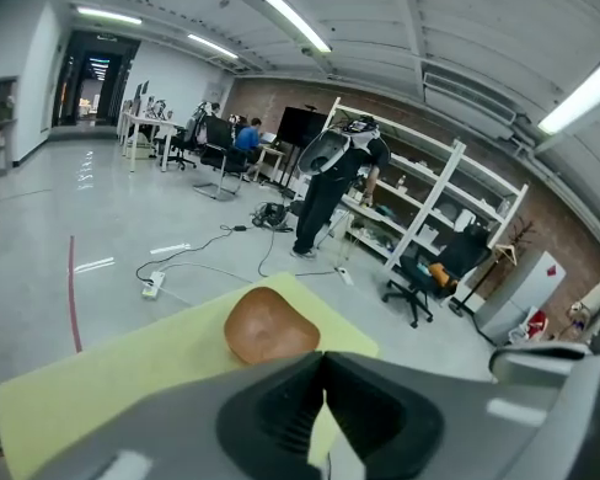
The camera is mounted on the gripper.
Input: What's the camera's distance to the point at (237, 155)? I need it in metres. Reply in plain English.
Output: From the lens, the point at (237, 155) is about 2.55 metres away.
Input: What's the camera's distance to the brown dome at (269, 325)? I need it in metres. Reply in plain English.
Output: From the lens, the brown dome at (269, 325) is about 0.49 metres away.
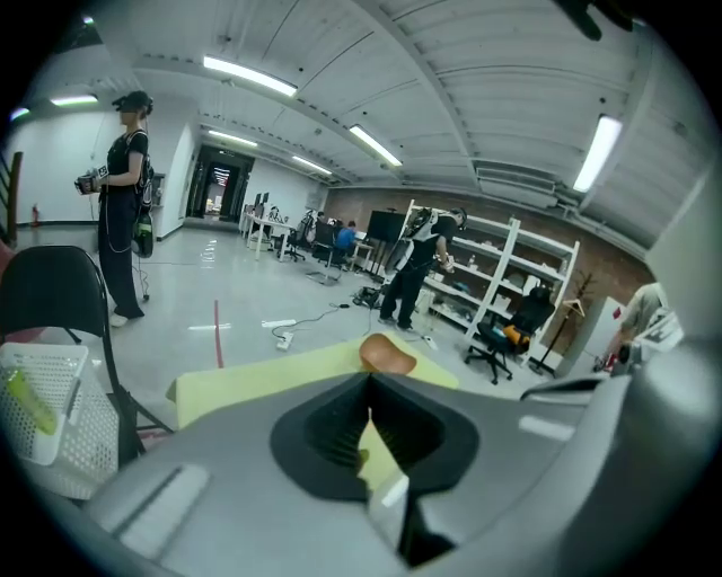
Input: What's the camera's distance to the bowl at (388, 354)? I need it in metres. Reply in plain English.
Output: From the lens, the bowl at (388, 354) is about 0.72 metres away.
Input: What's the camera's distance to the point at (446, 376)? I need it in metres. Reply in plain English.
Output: From the lens, the point at (446, 376) is about 0.73 metres away.
